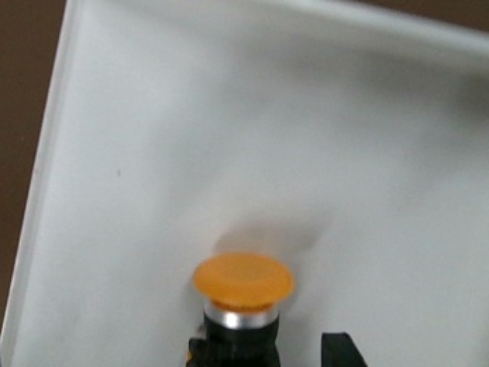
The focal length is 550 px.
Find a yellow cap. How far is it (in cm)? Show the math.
Location: (243, 281)
Edges: (193, 282), (293, 282)
Size in the image = 293 - 193 = 100 px
Actual size ~ 4.2 cm
Distance = focal length * actual size / size in the image = 550 * 4.2 / 100 = 23.1 cm
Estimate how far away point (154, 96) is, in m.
0.228
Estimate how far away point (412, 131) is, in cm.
22.6
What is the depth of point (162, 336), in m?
0.253
